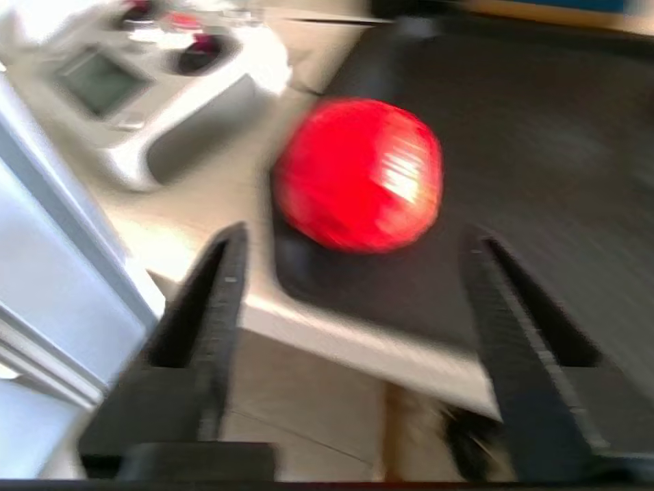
Please report the distance between the lens and the point at (x=161, y=221). Give it in cm.
=> 31.0cm
In this image, which is closer: the point at (x=204, y=210) or the point at (x=365, y=444)?
=> the point at (x=204, y=210)
Need the closer of the point at (x=583, y=314) and the point at (x=234, y=195) to the camera.
=> the point at (x=583, y=314)
Could you estimate how far the point at (x=202, y=98) is from the camera (cm)?
=> 31.2cm
please estimate depth for the point at (x=312, y=439)
Give it in cm.
=> 101.2cm
Report the point-to-point distance between the point at (x=365, y=444) and the point at (x=234, y=195). Give it in cm.
=> 85.0cm
Could you work out the distance between the point at (x=312, y=439) and the point at (x=202, y=98) (cm)?
=> 89.2cm
